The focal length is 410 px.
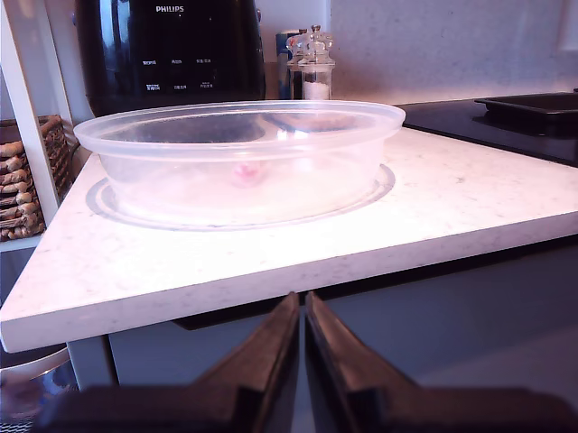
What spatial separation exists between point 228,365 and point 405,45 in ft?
3.290

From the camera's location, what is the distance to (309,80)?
2.174 feet

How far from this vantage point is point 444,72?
39.79 inches

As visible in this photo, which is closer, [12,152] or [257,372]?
[257,372]

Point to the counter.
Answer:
(433, 217)

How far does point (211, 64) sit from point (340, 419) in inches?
19.34

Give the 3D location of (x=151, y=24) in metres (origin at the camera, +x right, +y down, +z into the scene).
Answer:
(-0.160, -0.215, 0.461)

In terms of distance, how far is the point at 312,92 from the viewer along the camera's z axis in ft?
2.165

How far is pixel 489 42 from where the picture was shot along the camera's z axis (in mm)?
1018

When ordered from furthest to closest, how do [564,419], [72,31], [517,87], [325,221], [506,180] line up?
[517,87], [72,31], [506,180], [325,221], [564,419]

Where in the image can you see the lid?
[239, 153]

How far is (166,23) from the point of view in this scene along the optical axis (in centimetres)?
46.5

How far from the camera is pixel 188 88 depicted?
50.2cm

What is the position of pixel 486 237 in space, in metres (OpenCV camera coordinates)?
(0.128, 0.014, 0.275)

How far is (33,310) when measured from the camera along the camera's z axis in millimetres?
194

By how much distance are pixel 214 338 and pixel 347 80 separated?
82.0cm

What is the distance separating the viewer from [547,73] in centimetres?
111.0

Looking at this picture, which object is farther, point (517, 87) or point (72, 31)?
point (517, 87)

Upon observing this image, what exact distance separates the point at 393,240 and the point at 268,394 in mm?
193
